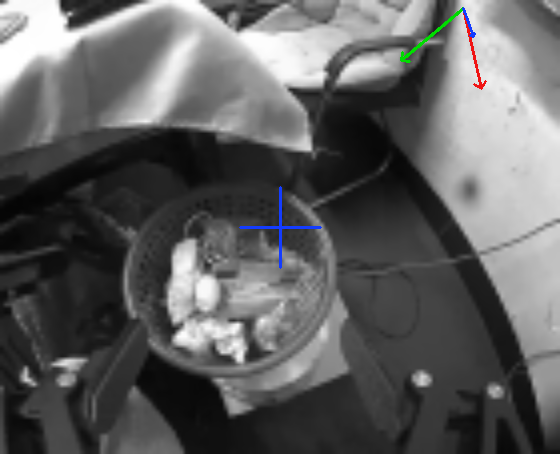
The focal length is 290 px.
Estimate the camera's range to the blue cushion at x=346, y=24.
The blue cushion at x=346, y=24 sits 0.753m from the camera.
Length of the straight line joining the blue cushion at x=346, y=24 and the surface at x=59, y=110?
The 3D distance between the blue cushion at x=346, y=24 and the surface at x=59, y=110 comes to 0.915m.
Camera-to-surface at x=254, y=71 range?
From the viewpoint of this photo, the surface at x=254, y=71 is 0.212m away.
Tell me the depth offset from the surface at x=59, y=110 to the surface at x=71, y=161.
The depth gap between the surface at x=59, y=110 and the farther surface at x=71, y=161 is 0.057m.
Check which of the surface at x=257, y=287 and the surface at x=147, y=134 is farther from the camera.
Given the surface at x=257, y=287 and the surface at x=147, y=134, the farther one from the lens is the surface at x=257, y=287.
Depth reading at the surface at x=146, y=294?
From the lens, the surface at x=146, y=294 is about 0.272m away.
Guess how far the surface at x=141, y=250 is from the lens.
The distance between the camera and the surface at x=141, y=250 comes out to 0.270m.
